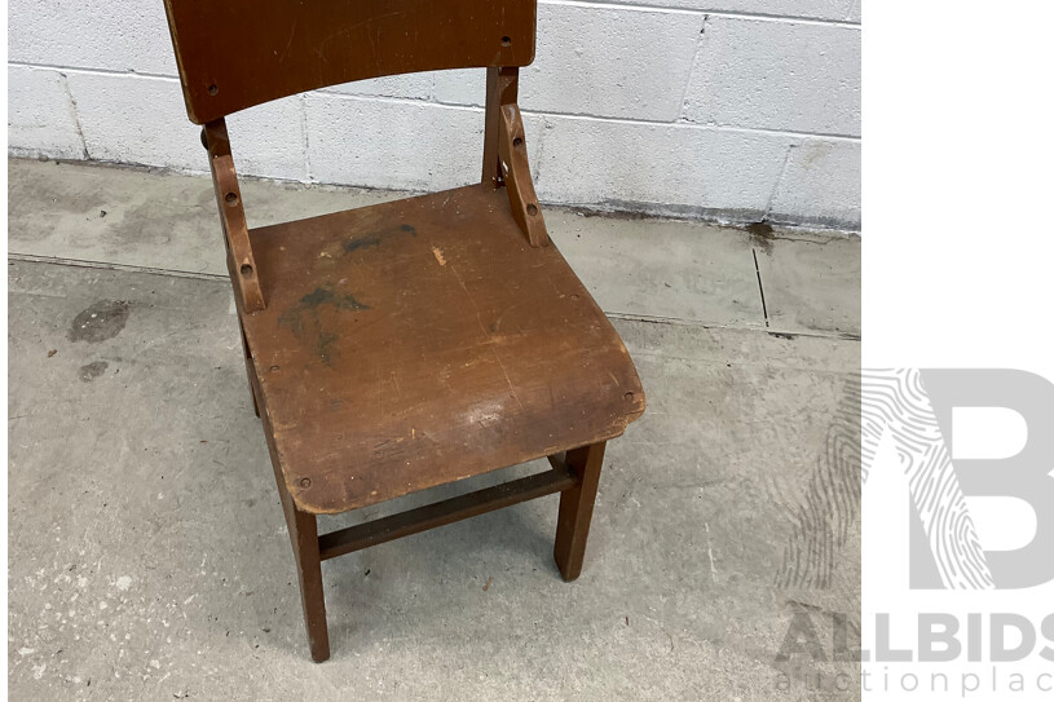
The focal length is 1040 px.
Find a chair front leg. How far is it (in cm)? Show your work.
Position in the image: (309, 577)
Edge pixels: (290, 495), (322, 659)
Size in the image = sqrt((322 - 290)^2 + (659 - 495)^2) = 167 px
Real size: about 19.1 cm
Distance from the camera = focal length * real size / size in the image = 1040 * 19.1 / 167 = 118.9 cm
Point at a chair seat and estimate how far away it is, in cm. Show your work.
Position in the image: (427, 348)
Edge pixels: (248, 344), (625, 352)
Size in the image = sqrt((625 - 248)^2 + (352 - 344)^2) = 377 px
Real size: about 41.5 cm
Distance from the camera = focal length * real size / size in the image = 1040 * 41.5 / 377 = 114.5 cm
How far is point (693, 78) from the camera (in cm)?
178.2
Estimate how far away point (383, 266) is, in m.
1.244
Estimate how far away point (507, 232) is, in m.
1.286
